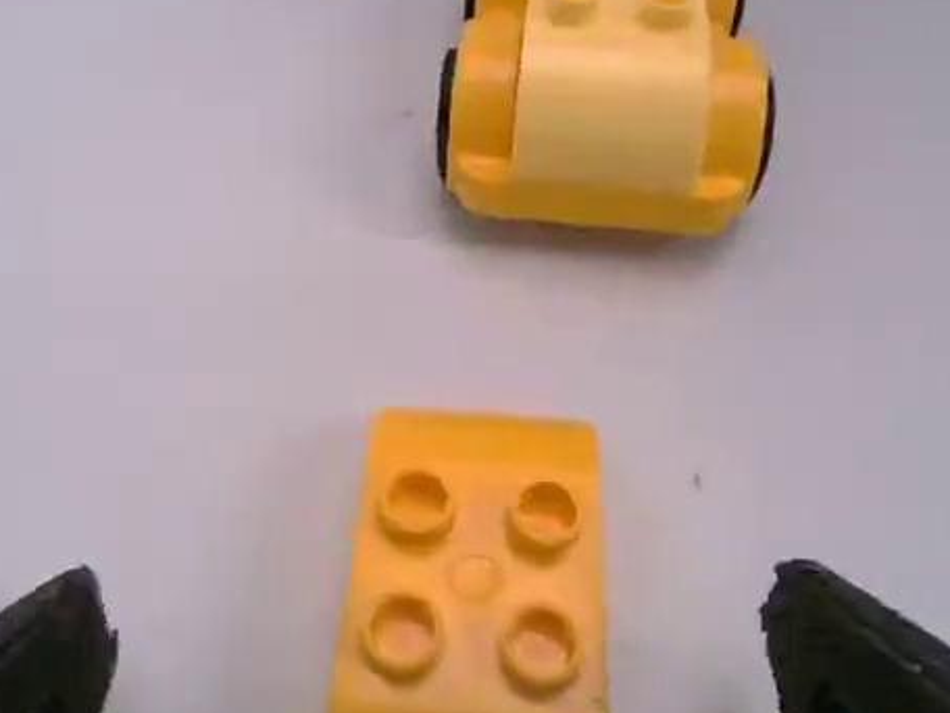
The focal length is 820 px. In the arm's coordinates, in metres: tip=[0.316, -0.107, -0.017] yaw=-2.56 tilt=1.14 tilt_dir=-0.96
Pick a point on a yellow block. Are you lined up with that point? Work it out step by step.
Yellow block: at (471, 682)
Going straight down, the gripper lands at: (440, 610)
Offset right in the picture ~ 0.003 m
Offset up in the picture ~ -0.008 m
Picture right, in the arm's axes = (cos(yaw), sin(yaw)) = (cos(-2.56), sin(-2.56)) = (-0.836, -0.549)
Picture up, in the arm's axes = (-sin(yaw), cos(yaw)) = (0.549, -0.836)
Move = offset right * picture right + offset up * picture up = 0.003 * (-0.836, -0.549) + (-0.008) * (0.549, -0.836) = (-0.007, 0.005) m
New position = tip + move = (0.316, -0.107) + (-0.007, 0.005) = (0.309, -0.102) m
Distance to move = sqrt((-0.007)**2 + 0.005**2) = 0.009 m
Lined up (within 0.02 m)? 0.009 < 0.02, so yes
